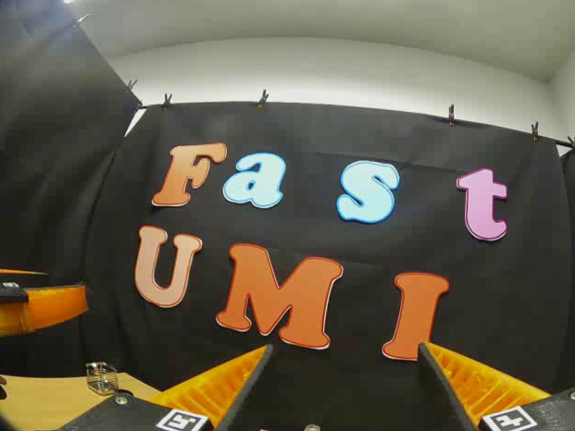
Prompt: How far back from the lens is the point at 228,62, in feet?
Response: 7 ft.

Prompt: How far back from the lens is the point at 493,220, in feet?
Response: 2 ft.

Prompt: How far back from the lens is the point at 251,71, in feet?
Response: 7 ft.

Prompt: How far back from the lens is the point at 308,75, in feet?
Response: 7 ft.

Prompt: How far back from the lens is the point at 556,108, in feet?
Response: 5 ft.

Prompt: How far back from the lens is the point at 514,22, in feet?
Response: 4 ft.

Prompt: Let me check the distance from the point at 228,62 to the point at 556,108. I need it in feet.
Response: Straight line: 9 ft.

